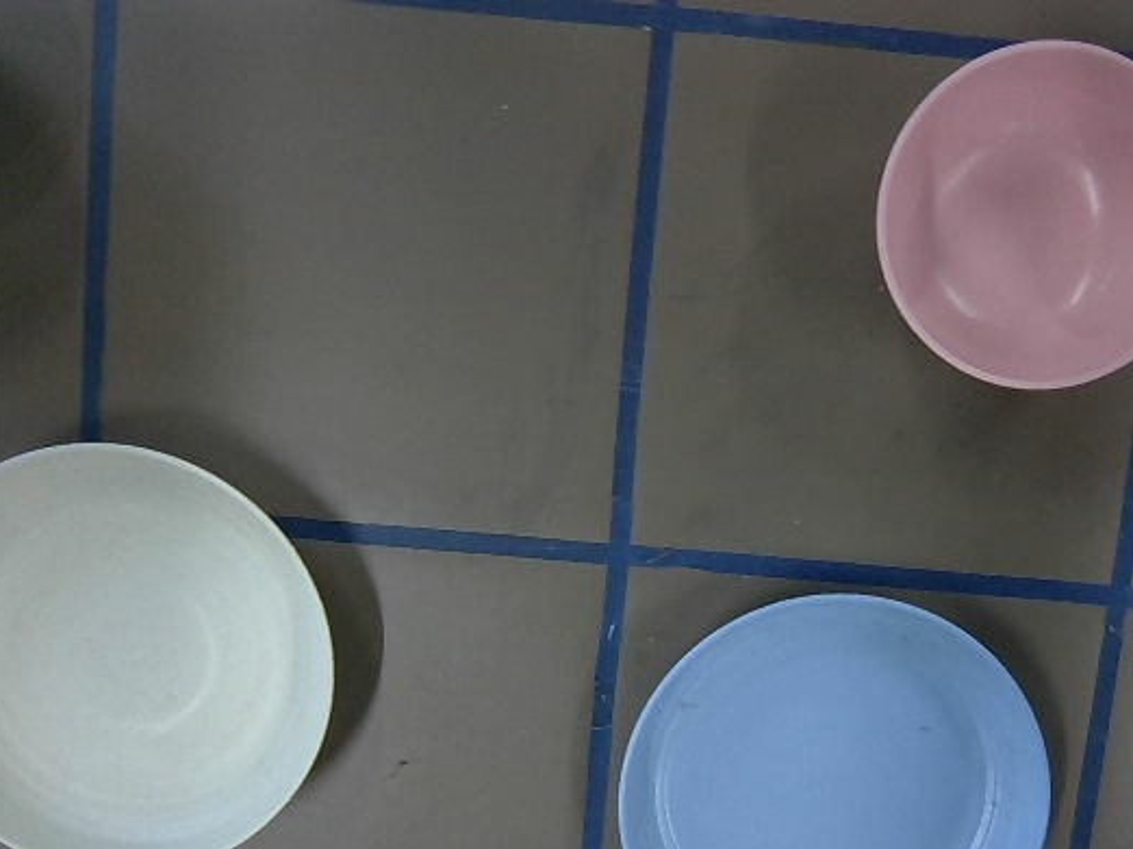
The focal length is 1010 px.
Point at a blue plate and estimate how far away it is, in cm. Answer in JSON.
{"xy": [834, 797], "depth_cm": 48.5}
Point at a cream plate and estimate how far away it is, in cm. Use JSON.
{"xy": [137, 659], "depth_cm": 46.8}
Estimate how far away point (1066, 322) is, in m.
0.443
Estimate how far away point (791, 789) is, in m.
0.484
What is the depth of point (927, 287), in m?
0.440
